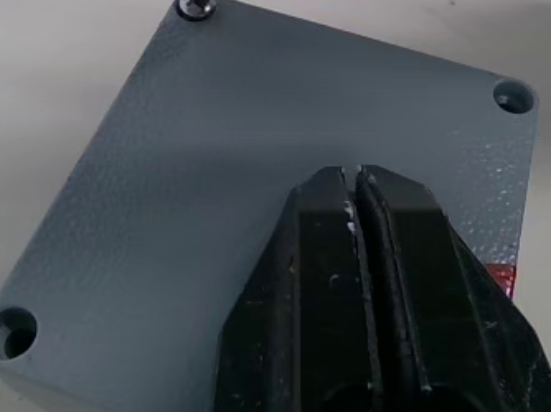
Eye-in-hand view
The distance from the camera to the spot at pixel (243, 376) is 6.5 centimetres.
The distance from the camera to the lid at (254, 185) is 10.5 centimetres.
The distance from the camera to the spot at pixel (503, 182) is 10.8 centimetres.
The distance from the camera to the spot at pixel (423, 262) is 7.2 centimetres.
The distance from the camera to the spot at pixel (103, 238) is 9.9 centimetres.
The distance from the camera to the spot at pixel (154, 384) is 9.0 centimetres.
